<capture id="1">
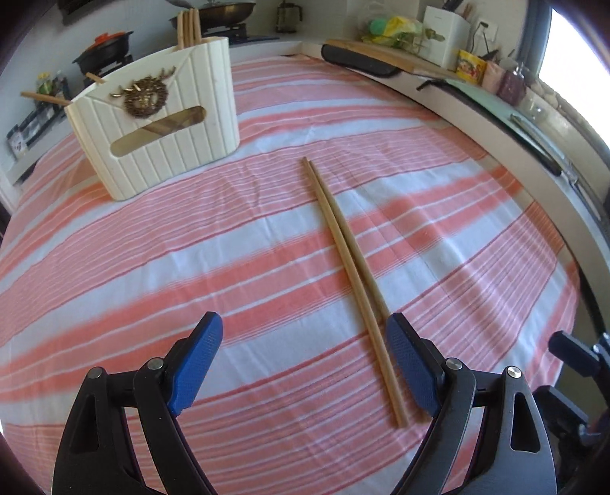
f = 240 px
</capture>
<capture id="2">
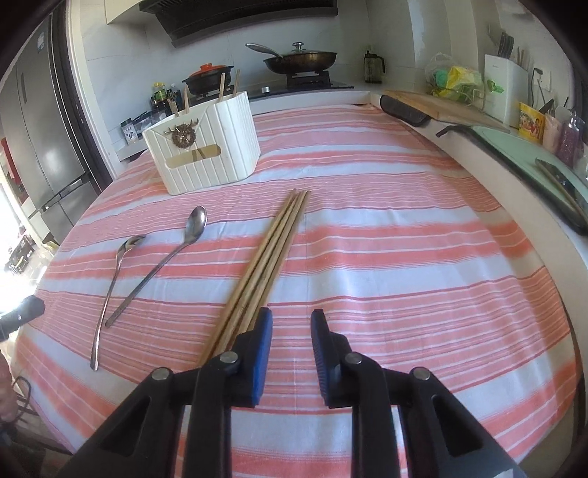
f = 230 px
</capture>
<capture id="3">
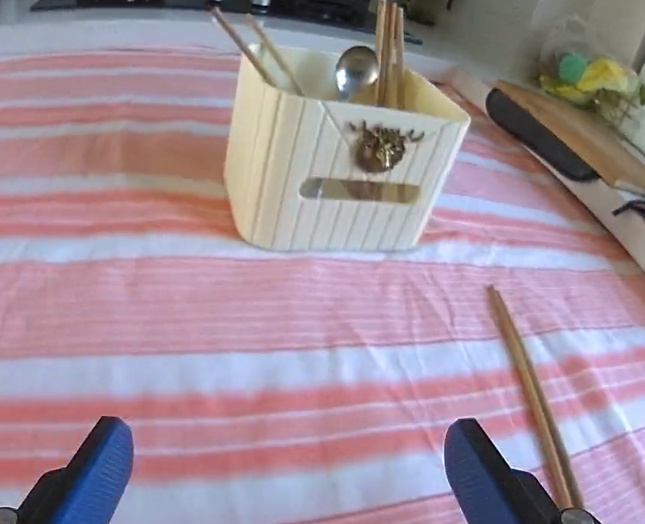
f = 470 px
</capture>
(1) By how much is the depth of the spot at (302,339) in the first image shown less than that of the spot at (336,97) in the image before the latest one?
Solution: 0.474 metres
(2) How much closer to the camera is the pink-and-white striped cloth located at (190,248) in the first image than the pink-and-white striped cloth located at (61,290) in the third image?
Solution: 0.107 metres
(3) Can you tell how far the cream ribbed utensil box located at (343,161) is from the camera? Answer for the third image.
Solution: 0.316 metres
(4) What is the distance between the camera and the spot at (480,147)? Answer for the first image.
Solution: 0.275 metres
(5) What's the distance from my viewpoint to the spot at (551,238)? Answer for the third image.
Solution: 0.495 metres
